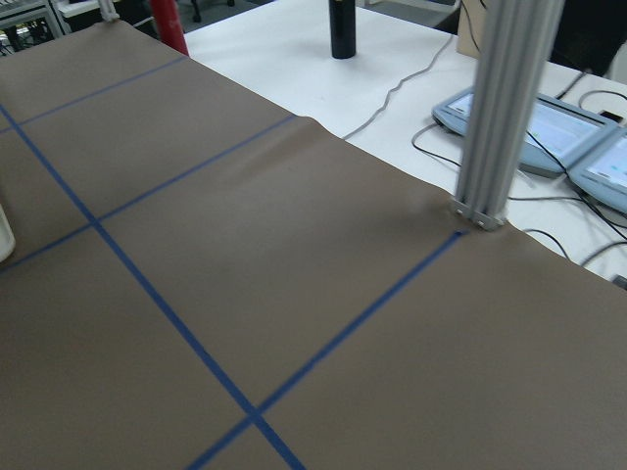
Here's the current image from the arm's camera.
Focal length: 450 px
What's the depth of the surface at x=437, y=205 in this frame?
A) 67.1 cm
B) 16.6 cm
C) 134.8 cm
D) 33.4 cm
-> A
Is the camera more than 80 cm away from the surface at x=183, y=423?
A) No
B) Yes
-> A
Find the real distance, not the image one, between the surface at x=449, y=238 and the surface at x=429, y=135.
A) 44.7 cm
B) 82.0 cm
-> A
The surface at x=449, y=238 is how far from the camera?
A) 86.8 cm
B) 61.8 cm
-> B
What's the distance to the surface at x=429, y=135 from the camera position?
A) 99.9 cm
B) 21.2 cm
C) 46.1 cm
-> A
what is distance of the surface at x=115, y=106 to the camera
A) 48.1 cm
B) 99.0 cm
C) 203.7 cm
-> B
